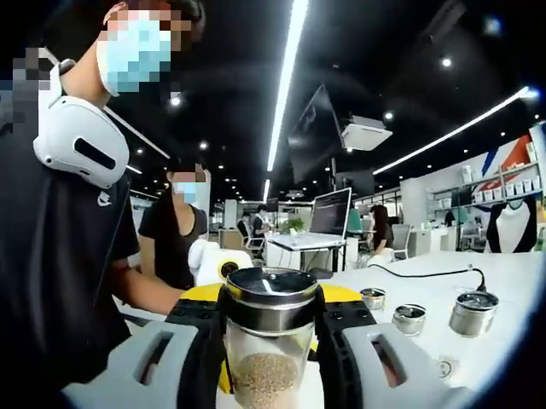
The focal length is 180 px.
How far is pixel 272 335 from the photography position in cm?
7.6

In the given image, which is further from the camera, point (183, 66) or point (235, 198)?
point (235, 198)

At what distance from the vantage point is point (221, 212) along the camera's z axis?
21.249 feet

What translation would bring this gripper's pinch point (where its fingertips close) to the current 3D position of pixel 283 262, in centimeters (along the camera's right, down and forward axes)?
(14.3, 64.3, 196.8)

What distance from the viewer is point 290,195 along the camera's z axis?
6.310 metres

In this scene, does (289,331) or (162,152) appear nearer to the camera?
(289,331)

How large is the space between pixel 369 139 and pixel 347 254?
2231 millimetres

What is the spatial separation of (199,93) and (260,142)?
1.986m

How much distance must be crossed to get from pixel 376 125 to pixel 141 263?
137.55 inches

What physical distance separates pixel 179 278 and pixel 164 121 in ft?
11.879

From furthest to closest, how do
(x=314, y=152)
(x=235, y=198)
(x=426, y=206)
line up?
(x=235, y=198) > (x=426, y=206) > (x=314, y=152)

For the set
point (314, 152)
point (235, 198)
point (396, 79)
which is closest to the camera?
point (314, 152)

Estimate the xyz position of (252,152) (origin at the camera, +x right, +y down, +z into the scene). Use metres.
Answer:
(-0.474, -1.362, 4.641)

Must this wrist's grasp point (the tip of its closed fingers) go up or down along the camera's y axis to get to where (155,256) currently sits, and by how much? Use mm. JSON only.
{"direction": "down", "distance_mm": 162}

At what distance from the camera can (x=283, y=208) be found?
6.204 m

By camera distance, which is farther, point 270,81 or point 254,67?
point 270,81

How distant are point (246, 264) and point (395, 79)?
310.0 centimetres

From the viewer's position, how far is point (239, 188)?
6662mm

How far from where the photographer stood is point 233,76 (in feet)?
6.932

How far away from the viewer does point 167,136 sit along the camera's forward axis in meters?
3.615

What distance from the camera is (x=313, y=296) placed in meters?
0.088

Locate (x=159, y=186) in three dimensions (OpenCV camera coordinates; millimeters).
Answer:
(-4251, -693, 5967)

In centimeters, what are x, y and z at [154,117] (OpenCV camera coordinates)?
(-236.5, -177.9, 280.3)

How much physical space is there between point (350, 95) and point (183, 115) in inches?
120.59

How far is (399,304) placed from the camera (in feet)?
0.951

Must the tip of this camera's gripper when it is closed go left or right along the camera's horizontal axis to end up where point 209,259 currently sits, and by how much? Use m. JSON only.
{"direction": "left", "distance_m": 0.085}

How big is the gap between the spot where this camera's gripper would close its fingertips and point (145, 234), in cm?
69.5
